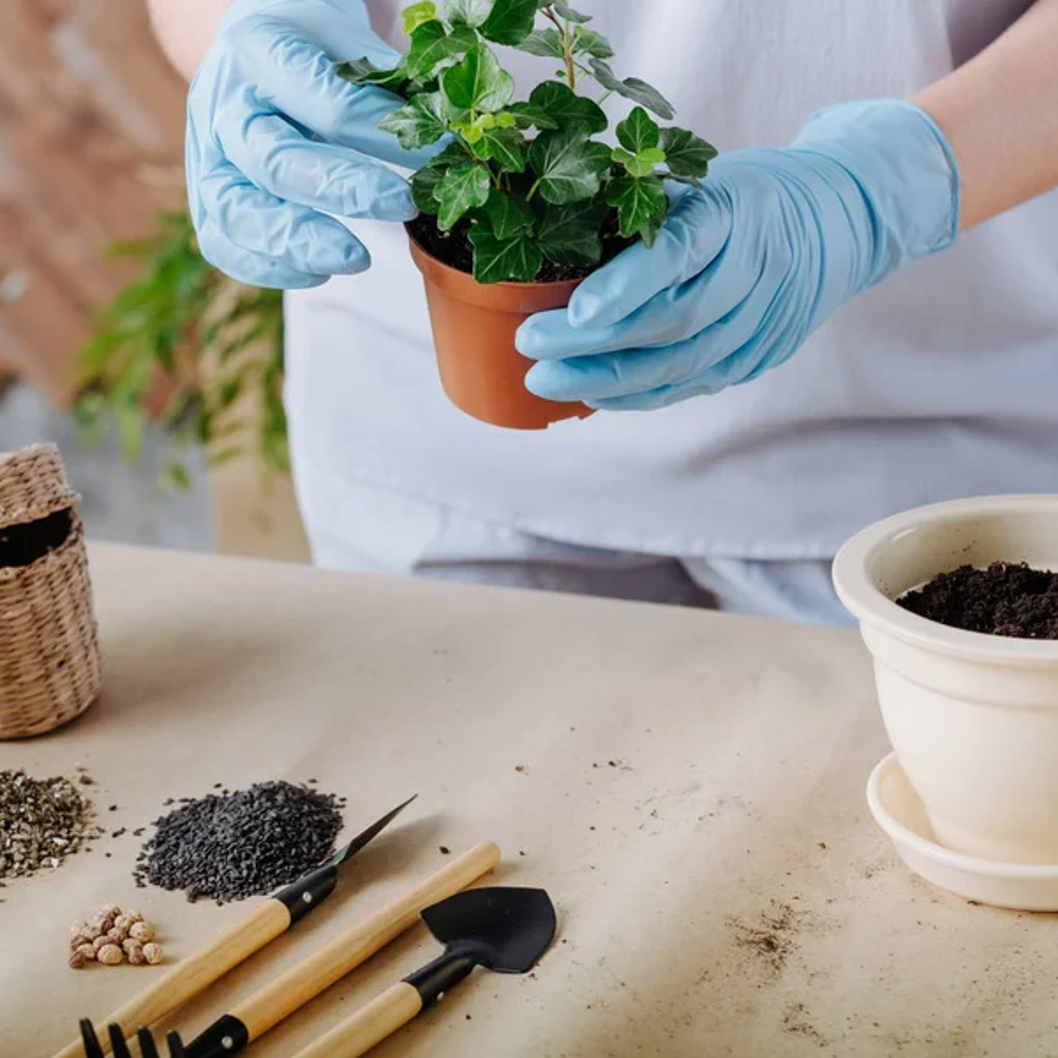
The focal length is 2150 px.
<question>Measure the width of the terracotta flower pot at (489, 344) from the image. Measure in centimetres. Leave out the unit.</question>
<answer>9.2</answer>
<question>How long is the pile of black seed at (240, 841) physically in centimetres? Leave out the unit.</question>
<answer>8.6</answer>
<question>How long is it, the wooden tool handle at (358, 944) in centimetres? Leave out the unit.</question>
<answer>11.3</answer>
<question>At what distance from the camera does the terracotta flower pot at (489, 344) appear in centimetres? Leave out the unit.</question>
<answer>87.6</answer>
